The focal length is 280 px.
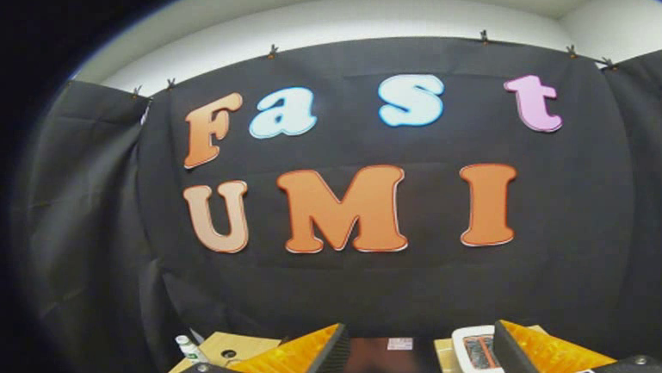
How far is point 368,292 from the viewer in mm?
765

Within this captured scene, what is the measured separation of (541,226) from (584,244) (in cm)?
19.0

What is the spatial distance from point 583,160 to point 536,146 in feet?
0.591

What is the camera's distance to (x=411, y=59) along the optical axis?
0.756 metres

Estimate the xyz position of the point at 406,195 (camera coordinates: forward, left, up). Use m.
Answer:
(0.740, -0.202, -0.025)

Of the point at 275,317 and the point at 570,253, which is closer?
the point at 570,253

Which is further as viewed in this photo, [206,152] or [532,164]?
[206,152]

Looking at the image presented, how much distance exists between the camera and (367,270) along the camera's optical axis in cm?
76.6

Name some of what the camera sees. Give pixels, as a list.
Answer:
- small white bottle (188, 349)

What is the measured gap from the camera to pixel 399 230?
0.743 m

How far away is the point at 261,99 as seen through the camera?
865mm

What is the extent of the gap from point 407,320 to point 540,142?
29.13 inches

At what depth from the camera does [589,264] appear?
1.890 feet

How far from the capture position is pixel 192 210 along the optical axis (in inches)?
36.69

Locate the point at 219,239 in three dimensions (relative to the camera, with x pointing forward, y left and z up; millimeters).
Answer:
(905, 396, -185)

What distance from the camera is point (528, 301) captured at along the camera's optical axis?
635mm

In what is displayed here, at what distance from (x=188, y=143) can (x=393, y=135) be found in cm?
73.2
